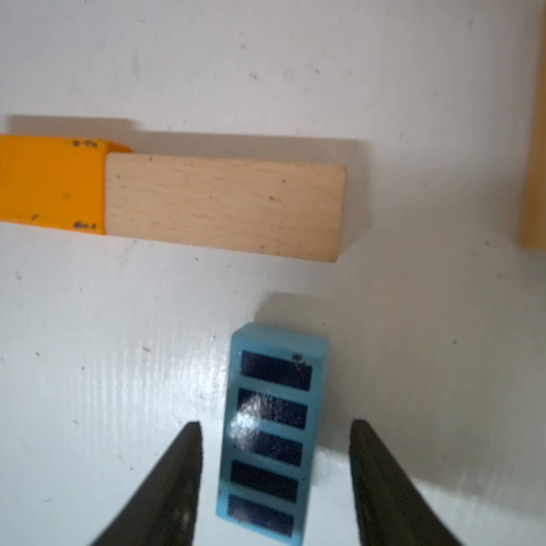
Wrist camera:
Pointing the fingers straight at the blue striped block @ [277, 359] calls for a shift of 0.1 centimeters right and 2.8 centimeters up.
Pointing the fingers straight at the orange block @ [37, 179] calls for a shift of 8.1 centimeters left and 6.7 centimeters up.
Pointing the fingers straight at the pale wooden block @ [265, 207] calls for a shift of 0.2 centimeters left and 6.3 centimeters up.
